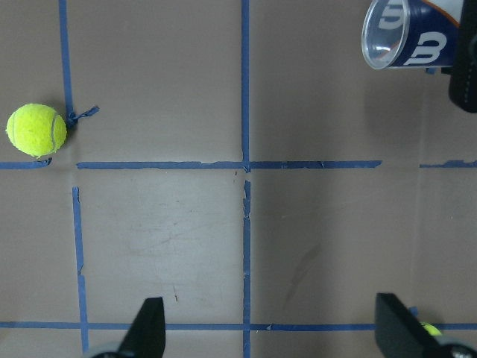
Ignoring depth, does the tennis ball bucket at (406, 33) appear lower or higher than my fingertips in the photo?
higher
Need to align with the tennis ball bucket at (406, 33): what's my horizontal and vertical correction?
right: 0.137 meters, then up: 0.174 meters
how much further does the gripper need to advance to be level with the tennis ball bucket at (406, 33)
0.168 meters
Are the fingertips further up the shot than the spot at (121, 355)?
yes
